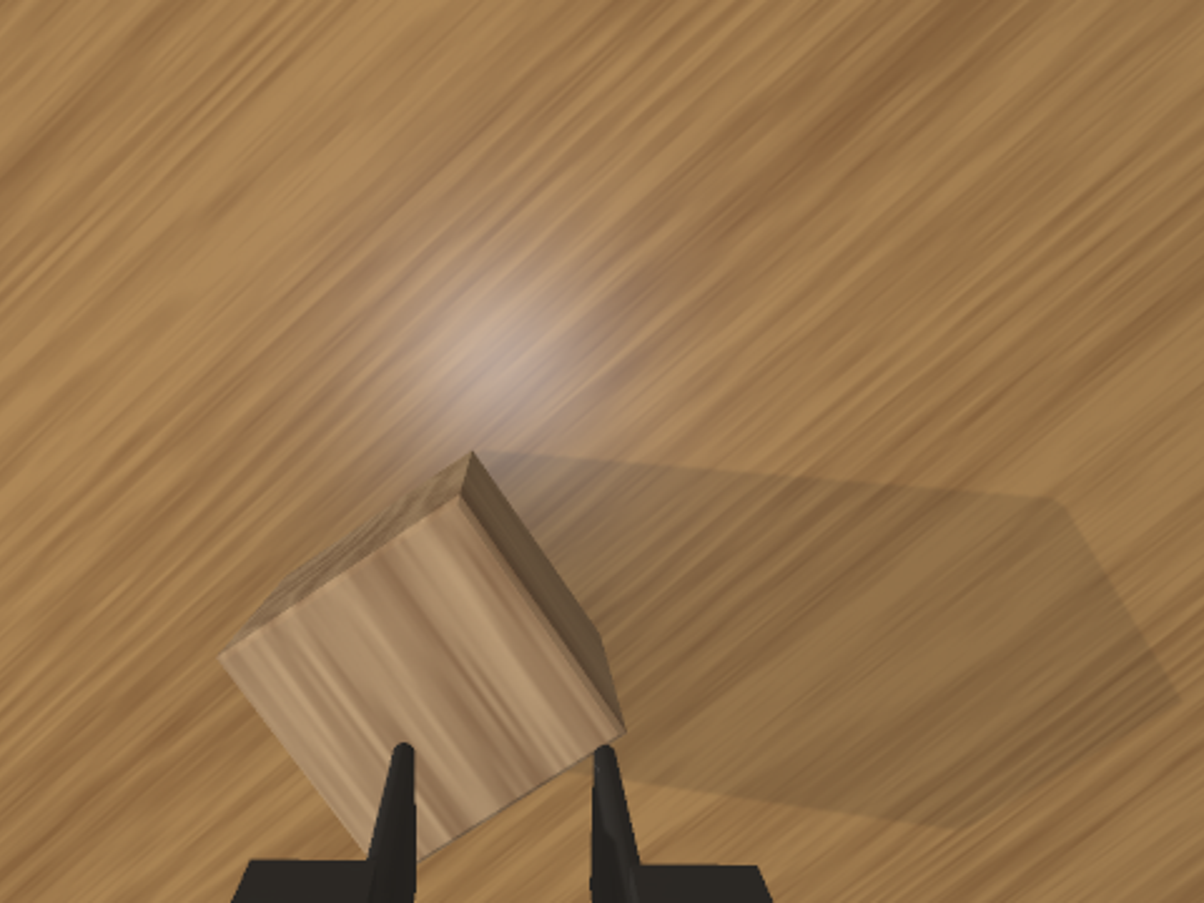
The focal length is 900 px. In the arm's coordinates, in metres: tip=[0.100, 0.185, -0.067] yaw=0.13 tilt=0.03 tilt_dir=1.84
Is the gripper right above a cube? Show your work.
Cube: at (430, 660)
Going straight down, the gripper lands at: (504, 750)
Gap right in the picture ≈ -0.012 m
Gap up in the picture ≈ 0.015 m
Picture right, in the arm's axes = (cos(yaw), sin(yaw)) = (cos(0.13), sin(0.13)) = (0.992, 0.130)
Picture up, in the arm's axes = (-sin(yaw), cos(yaw)) = (-0.130, 0.992)
Move = gap right · picture right + gap up · picture up = -0.012 · (0.992, 0.130) + 0.015 · (-0.130, 0.992) = (-0.014, 0.013) m
Goal = tip + move = (0.100, 0.185) + (-0.014, 0.013) = (0.086, 0.198) m
Length of the move = √((-0.014)² + 0.013²) = 0.019 m
Lined up (within 0.02 m)? 0.019 < 0.02, so yes
